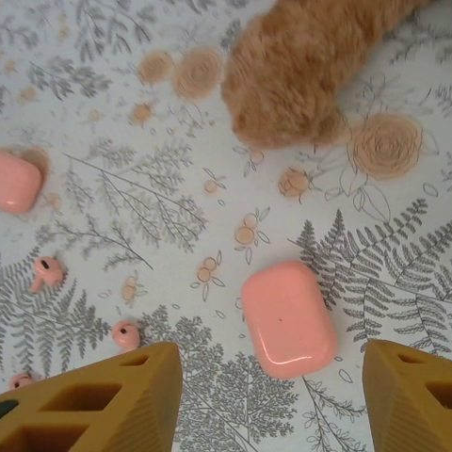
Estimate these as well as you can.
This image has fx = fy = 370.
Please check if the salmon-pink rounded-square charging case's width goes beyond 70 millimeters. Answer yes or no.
No
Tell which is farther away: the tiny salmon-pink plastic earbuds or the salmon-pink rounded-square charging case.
The tiny salmon-pink plastic earbuds
